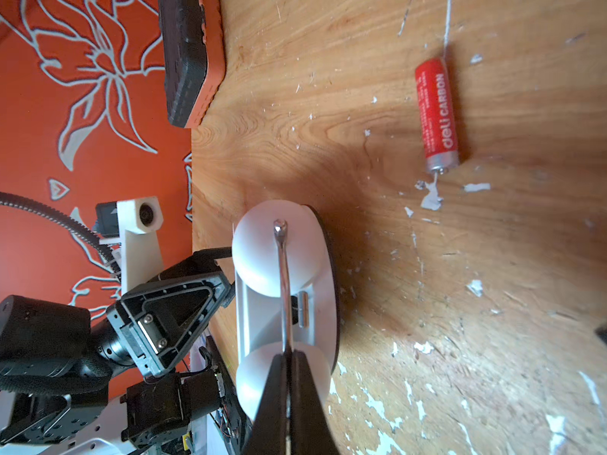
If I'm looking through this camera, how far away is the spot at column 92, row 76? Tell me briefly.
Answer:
Looks like 19.1 inches.
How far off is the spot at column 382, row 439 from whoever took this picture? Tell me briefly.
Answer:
About 6.9 inches.
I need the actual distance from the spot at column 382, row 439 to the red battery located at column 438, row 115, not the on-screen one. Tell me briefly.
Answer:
About 7.4 inches apart.
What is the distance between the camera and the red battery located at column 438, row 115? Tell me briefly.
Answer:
About 4.7 inches from the camera.
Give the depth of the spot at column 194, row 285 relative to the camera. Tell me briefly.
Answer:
It's roughly 8.4 inches from the lens.
